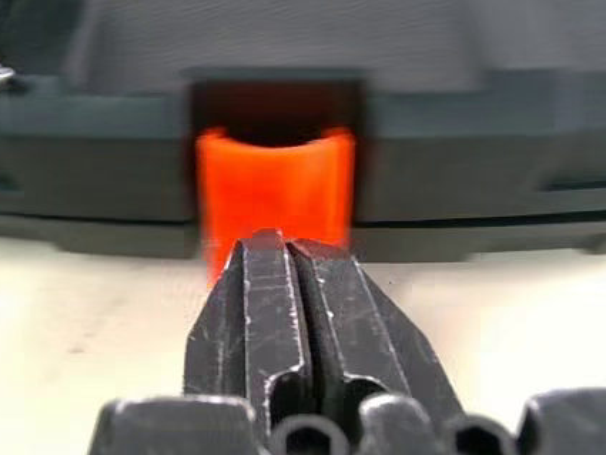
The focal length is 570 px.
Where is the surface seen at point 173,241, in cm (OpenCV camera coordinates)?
(-3.2, 0.3, 13.6)

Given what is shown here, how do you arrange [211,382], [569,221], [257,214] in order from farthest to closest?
[569,221]
[257,214]
[211,382]

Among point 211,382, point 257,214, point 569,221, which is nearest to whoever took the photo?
point 211,382

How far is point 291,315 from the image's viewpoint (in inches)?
2.76

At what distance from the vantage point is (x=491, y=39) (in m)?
0.127

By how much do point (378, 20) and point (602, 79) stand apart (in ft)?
0.152

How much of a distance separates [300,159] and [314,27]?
1.45 inches

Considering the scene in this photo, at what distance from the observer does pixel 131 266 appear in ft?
0.503

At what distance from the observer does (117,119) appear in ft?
0.346

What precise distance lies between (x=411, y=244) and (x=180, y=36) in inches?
2.87

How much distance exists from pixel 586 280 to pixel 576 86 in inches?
2.52

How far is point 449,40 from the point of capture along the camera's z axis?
4.94 inches

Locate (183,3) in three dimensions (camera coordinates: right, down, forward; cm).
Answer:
(-2.7, -5.0, 12.6)

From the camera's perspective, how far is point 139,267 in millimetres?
153

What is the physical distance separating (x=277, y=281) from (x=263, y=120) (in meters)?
0.049

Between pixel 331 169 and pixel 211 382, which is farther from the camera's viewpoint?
pixel 331 169

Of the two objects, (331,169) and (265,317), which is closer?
(265,317)

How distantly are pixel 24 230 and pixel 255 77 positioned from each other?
0.238 feet

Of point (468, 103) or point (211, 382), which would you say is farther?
point (468, 103)

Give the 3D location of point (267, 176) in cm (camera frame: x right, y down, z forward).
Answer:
(-0.7, -0.9, 10.3)

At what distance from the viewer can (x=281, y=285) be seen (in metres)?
0.076

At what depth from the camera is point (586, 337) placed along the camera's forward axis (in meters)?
0.151

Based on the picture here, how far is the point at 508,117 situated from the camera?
0.365 ft
